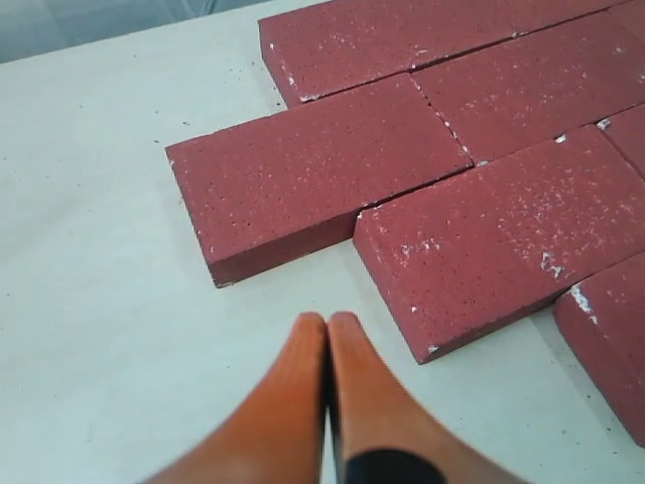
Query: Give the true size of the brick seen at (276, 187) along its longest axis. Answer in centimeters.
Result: Roughly 23.3 cm
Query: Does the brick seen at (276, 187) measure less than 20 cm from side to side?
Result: Yes
